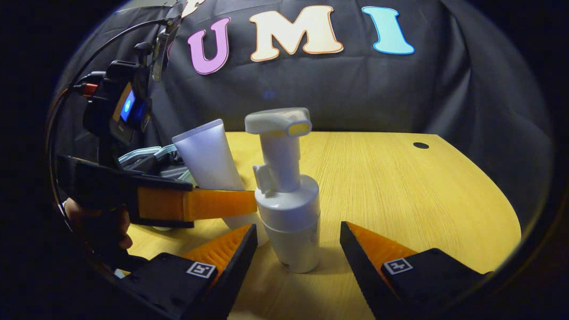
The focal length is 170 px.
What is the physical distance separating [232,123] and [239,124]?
36 millimetres

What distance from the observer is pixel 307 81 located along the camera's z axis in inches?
23.20

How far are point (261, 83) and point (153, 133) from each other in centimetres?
87.8

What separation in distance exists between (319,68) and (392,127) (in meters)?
0.400

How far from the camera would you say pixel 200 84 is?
711mm

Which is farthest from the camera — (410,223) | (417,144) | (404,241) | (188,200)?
(417,144)

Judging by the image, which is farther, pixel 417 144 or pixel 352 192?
pixel 417 144

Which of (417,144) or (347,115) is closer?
(417,144)

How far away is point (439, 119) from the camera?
0.477m

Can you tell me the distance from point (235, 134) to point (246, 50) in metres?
0.451

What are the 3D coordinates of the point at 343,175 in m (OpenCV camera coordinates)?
(0.131, 0.039, 0.362)

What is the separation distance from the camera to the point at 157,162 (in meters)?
0.416

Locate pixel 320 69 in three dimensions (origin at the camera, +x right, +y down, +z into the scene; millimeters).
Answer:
(133, -394, 550)

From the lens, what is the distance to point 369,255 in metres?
0.083

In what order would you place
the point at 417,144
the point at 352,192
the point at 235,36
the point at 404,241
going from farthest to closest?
the point at 235,36 > the point at 417,144 > the point at 352,192 > the point at 404,241

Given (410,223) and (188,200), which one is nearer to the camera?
(188,200)

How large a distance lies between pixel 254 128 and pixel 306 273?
0.200 meters

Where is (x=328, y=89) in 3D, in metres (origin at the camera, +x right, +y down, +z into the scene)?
(0.167, -0.306, 0.583)

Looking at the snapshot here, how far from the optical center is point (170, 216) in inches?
4.48

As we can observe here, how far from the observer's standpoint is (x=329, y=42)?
486 mm

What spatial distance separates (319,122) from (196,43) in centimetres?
81.3

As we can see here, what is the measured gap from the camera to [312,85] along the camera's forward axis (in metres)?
0.591

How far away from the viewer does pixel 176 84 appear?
2.439 feet
